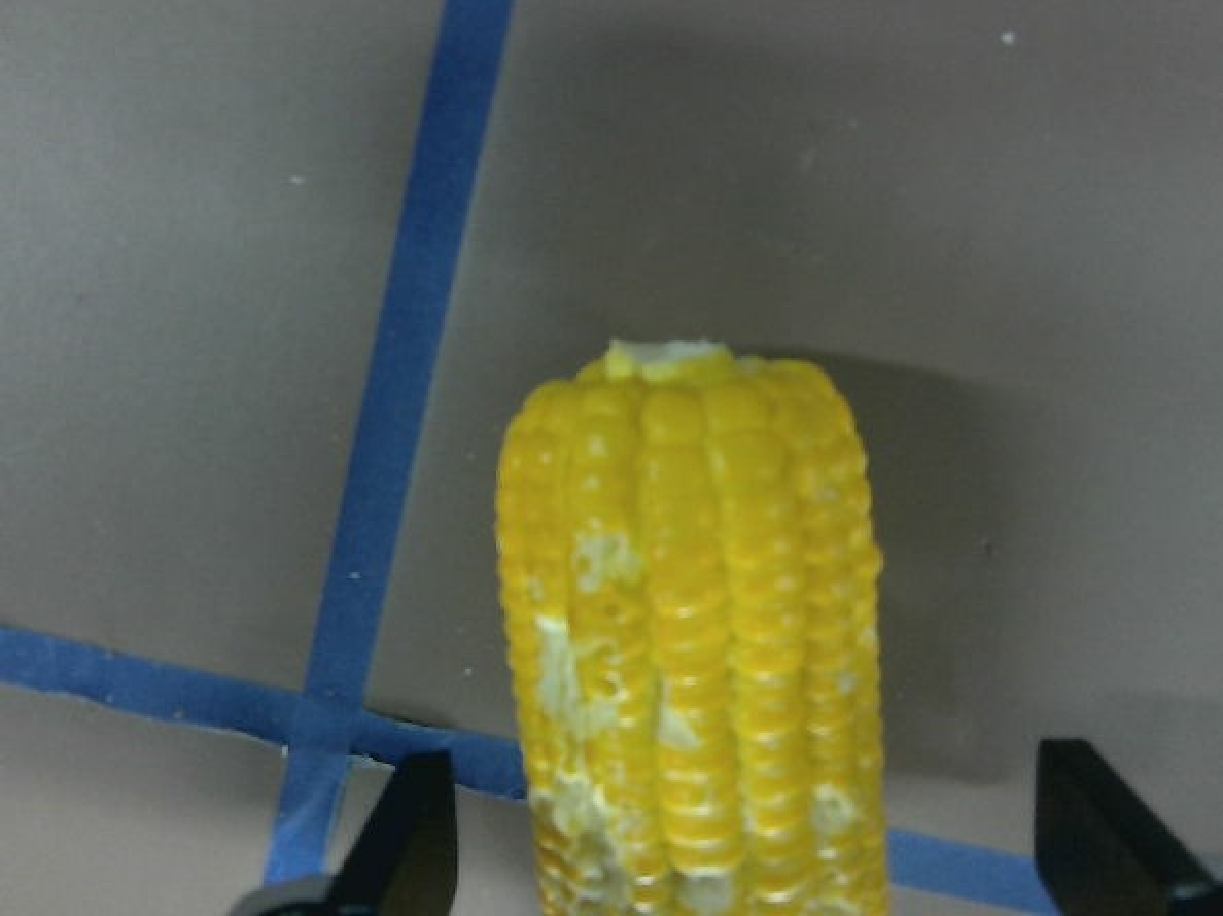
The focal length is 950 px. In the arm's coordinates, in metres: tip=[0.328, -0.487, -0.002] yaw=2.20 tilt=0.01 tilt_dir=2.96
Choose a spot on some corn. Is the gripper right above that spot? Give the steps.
Corn: at (688, 554)
Where the gripper would land: (737, 764)
Offset right in the image ≈ -0.009 m
Offset up in the image ≈ 0.049 m
Image right, in the arm's axes = (cos(yaw), sin(yaw)) = (cos(2.20), sin(2.20)) = (-0.589, 0.808)
Image up, in the arm's axes = (-sin(yaw), cos(yaw)) = (-0.808, -0.589)
Move = offset right × image right + offset up × image up = -0.009 × (-0.589, 0.808) + 0.049 × (-0.808, -0.589) = (-0.034, -0.036) m
Goal = tip + move = (0.328, -0.487) + (-0.034, -0.036) = (0.294, -0.523) m
Length of the move = √((-0.034)² + (-0.036)²) = 0.050 m
Lined up (within 0.02 m)? 0.050 ≥ 0.02, so no
